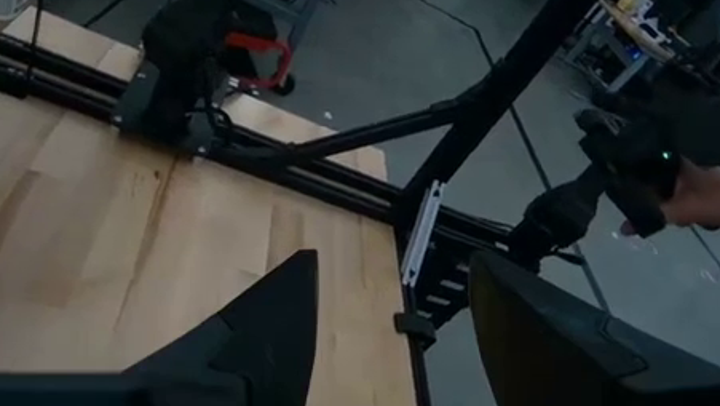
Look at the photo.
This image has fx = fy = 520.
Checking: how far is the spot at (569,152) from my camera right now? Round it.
418 cm

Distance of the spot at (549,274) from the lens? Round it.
277 cm

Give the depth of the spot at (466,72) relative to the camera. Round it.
432 cm

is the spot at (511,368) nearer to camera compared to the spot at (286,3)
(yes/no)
Yes

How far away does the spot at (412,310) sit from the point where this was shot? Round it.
70 cm

